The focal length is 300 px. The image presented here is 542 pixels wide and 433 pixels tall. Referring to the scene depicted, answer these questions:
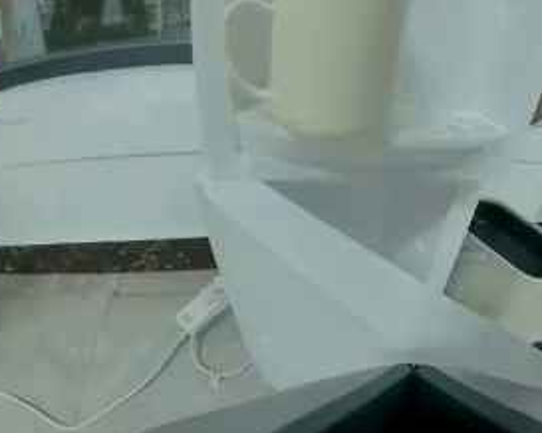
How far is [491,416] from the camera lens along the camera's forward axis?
0.174 ft

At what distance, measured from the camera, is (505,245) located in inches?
20.14

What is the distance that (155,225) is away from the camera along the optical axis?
0.678 m

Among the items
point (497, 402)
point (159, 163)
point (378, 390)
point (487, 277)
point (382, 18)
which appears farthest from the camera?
point (159, 163)

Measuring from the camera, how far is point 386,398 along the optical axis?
0.082 m

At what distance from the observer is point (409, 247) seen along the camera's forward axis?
1.394 ft

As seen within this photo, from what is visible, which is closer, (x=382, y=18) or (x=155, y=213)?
(x=382, y=18)

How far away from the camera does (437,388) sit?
0.247ft

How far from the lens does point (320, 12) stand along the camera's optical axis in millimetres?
143

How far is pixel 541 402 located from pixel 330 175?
0.743 ft

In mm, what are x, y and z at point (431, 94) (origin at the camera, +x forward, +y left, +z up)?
(232, -135, 114)

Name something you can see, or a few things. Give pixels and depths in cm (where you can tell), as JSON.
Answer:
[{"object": "cream mug", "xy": [320, 60], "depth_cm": 15.8}, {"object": "cabinet door", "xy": [338, 298]}, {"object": "white bin", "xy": [519, 255], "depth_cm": 48.2}]

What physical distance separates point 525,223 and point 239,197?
60.0 centimetres

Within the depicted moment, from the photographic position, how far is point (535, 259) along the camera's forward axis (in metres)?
0.458

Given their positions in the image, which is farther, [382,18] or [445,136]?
[445,136]

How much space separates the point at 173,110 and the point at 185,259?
0.336 metres

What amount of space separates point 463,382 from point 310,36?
0.176 m

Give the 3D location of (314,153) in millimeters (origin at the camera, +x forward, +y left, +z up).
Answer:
(236, -32, 49)
